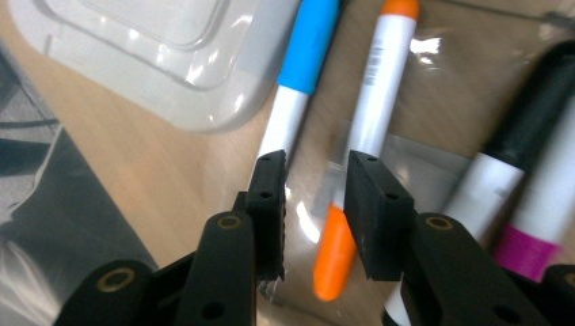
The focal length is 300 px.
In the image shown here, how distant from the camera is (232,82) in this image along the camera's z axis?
147 millimetres

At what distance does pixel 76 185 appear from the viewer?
0.646ft

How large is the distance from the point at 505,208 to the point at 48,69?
265 mm

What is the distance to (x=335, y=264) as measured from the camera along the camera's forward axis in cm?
13.7

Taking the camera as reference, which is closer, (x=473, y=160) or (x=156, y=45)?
(x=473, y=160)

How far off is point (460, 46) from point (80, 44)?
20.0 cm

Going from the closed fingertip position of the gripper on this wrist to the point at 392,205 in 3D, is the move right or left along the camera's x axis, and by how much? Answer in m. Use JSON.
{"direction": "right", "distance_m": 0.017}

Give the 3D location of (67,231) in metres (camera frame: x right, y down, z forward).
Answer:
(-0.155, 0.049, 0.206)

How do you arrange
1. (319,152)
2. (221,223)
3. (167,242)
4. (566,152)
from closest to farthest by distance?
(221,223), (566,152), (319,152), (167,242)

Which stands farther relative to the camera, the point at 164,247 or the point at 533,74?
the point at 164,247

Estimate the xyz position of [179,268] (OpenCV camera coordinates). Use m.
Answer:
(-0.024, 0.024, 0.067)

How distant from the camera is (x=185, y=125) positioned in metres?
0.16

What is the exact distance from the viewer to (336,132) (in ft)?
0.47

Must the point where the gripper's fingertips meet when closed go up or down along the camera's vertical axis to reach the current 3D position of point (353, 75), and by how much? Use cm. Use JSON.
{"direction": "up", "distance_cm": 4.7}

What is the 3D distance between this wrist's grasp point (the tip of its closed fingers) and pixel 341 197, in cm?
2.0

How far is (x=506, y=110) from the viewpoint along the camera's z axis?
114 millimetres

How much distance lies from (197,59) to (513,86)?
0.14 metres

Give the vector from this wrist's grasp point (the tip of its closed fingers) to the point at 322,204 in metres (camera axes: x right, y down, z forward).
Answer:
(0.009, 0.015, 0.039)

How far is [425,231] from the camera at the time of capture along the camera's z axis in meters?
0.07

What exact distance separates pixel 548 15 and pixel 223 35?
0.14m

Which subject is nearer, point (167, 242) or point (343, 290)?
point (343, 290)

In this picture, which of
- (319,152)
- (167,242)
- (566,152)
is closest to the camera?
(566,152)

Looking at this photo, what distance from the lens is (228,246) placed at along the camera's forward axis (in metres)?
0.06

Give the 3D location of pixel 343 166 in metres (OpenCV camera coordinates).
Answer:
(0.026, 0.002, 0.136)

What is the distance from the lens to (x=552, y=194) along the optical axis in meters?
0.11

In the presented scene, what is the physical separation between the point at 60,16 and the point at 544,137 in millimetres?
248

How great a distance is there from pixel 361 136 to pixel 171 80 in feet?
0.34
